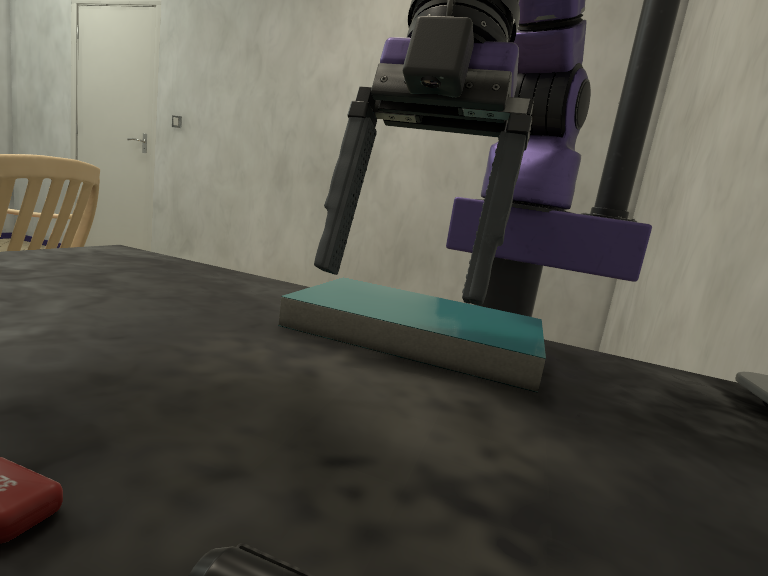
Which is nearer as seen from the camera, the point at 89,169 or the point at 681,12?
the point at 89,169

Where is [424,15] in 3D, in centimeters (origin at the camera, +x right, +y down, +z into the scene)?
(2.4, -16.0, 25.7)

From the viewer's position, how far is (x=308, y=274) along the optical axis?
124.55 inches

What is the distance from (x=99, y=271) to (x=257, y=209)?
9.732 feet

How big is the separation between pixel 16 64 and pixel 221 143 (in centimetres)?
219.0

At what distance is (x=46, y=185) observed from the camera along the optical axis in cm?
385.1

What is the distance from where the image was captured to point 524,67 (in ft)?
2.054

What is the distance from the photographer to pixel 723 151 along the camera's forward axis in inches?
55.33

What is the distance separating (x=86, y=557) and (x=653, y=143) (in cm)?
284.0

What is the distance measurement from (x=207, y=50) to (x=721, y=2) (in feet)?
9.928

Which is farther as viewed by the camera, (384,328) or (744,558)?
(384,328)

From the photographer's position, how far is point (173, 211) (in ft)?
11.351

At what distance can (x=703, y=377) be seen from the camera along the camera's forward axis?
34.2 centimetres

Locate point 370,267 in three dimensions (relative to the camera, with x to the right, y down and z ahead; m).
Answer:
(-0.092, -0.140, 3.005)

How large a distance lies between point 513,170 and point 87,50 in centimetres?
448.2

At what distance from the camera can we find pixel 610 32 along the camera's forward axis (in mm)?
2373

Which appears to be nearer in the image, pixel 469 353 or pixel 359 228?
pixel 469 353

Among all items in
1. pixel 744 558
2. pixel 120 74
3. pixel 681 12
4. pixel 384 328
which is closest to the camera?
pixel 744 558

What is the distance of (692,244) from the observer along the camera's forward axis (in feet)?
4.922

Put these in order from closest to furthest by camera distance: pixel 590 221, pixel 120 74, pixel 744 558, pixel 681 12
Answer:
pixel 744 558
pixel 590 221
pixel 681 12
pixel 120 74

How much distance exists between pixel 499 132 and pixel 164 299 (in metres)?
0.268

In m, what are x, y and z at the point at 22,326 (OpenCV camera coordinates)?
(-0.202, 0.022, 0.245)

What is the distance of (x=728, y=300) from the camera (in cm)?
116.5
